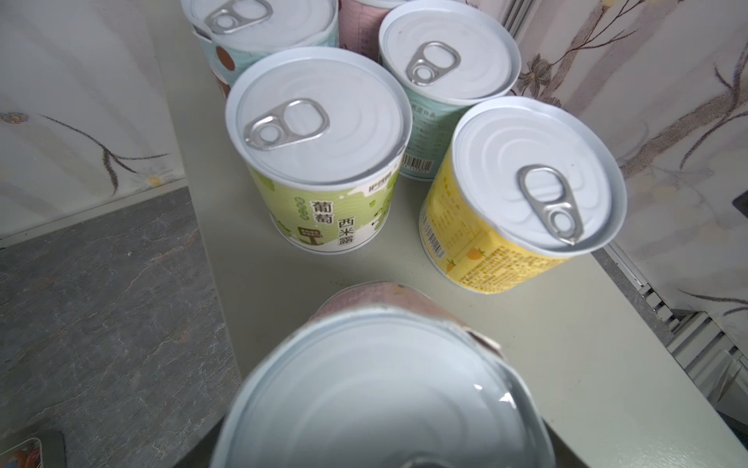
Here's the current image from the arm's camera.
> How much should the end effector move right or left, up or down, and forward or back to get to the smooth white lid located at (448, 22)?
Right 3.8 cm, up 11.9 cm, forward 11.5 cm.
> How much reach is still needed along the approach axis to get level with the shiny metal pull-tab located at (559, 217)?
Approx. 3.2 cm.
> For this frame, decide whether the end effector is aligned with the shiny metal pull-tab located at (559, 217) to within 5 cm.
No.
